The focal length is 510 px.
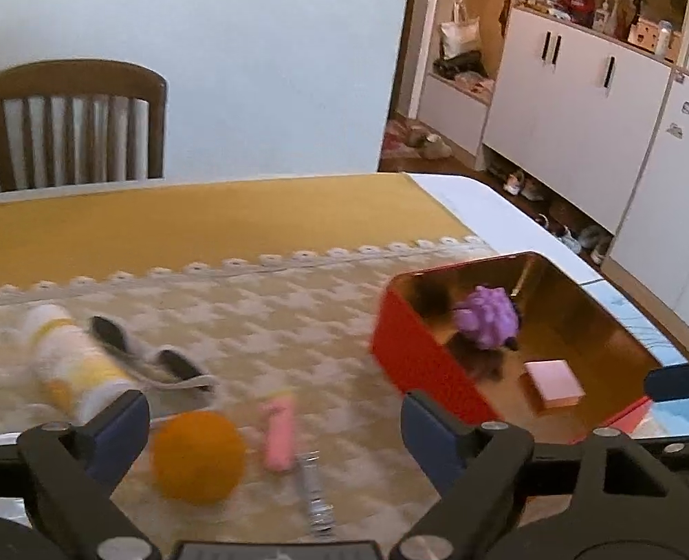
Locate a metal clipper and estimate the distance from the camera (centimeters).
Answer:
(316,494), 28.9 centimeters

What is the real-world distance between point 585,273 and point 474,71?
269.7cm

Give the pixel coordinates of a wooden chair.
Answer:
(74,126)

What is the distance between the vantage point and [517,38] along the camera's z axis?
231.0 centimetres

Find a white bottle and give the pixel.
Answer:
(72,360)

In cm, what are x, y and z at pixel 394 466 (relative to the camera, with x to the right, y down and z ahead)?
(3.4, 12.0, 31.8)

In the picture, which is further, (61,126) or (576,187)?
(576,187)

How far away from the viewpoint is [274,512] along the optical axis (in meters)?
0.28

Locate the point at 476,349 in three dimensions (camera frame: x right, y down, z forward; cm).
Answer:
(11.3, 5.8, 42.7)

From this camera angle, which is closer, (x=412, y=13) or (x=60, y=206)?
(x=60, y=206)

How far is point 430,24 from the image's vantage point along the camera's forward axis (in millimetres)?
2828

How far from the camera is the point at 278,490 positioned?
288 millimetres

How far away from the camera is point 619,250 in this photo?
2.04 metres

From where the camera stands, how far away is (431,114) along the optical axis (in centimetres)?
306.0

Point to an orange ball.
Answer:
(199, 457)

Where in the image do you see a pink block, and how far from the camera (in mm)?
(554,382), 380 mm

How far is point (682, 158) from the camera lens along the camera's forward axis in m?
1.67

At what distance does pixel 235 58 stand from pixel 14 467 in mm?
1234

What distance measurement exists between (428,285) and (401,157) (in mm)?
2503

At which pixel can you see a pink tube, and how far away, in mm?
(279, 431), 309 mm

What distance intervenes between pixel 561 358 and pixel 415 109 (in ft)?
9.71

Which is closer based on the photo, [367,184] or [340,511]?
[340,511]

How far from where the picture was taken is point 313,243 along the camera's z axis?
515 millimetres
